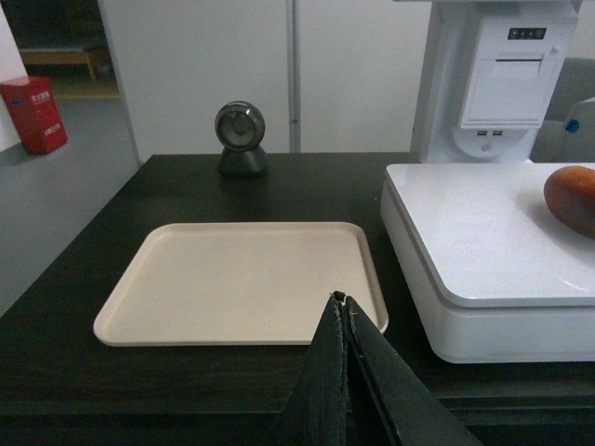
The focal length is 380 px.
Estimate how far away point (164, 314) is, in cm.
40.7
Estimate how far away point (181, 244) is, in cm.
52.6
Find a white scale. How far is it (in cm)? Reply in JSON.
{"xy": [490, 53], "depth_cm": 49.4}
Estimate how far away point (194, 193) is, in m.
0.663
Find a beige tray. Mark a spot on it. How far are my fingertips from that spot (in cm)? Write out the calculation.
Where the fingertips would meet: pixel (339, 314), depth ≈ 10.0 cm
Beige tray: pixel (203, 283), depth ≈ 45.3 cm
Ahead = object depth − fingertip depth = 45.3 − 10.0 = 35.3 cm
Right of the fingertips ≈ -13.5 cm
Down from the fingertips ≈ 4.3 cm
Straight-line distance = √(ahead² + right² + down²) = √(35.3² + (-13.5)² + 4.3²) = 38.0 cm
